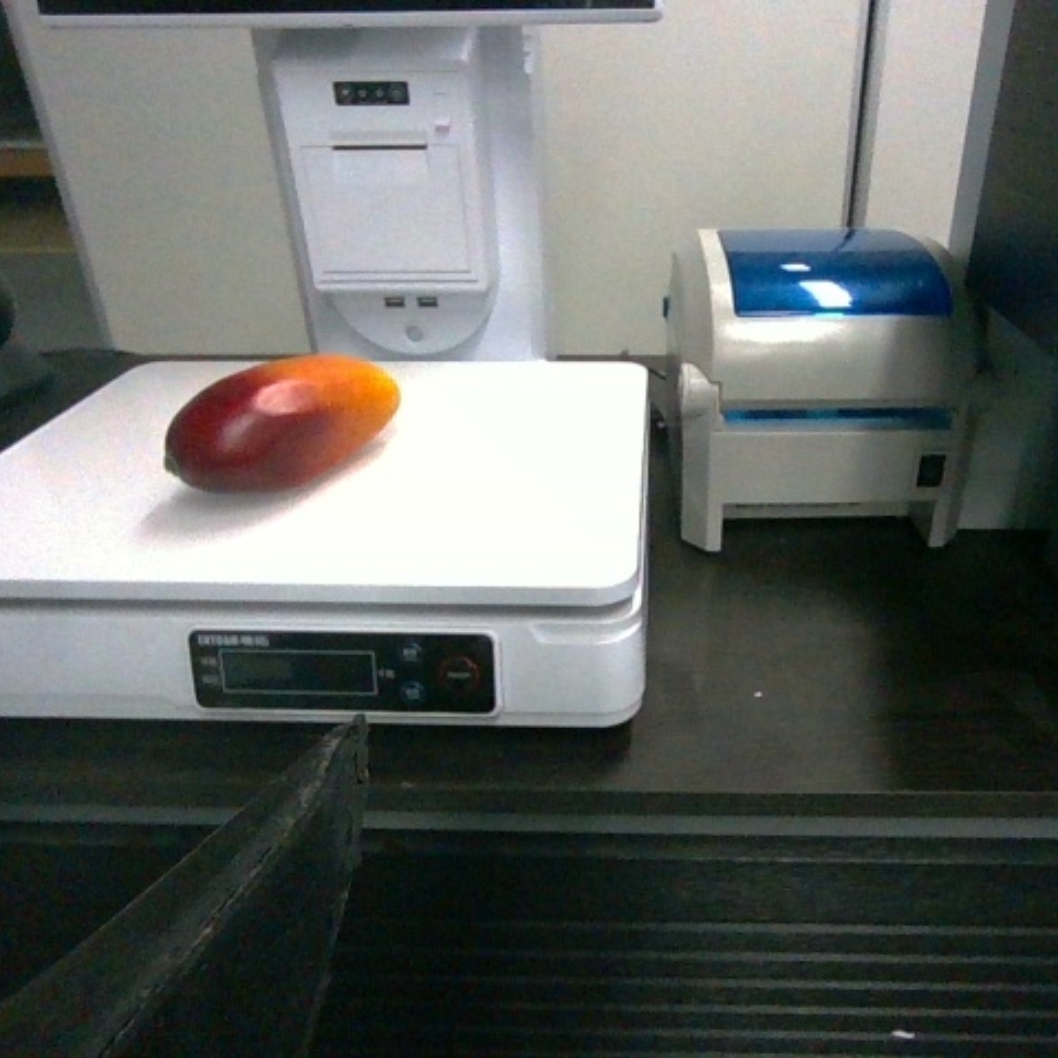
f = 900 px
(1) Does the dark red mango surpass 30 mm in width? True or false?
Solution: true
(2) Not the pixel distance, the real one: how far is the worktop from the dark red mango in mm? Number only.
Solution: 298
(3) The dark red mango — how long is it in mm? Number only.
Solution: 112
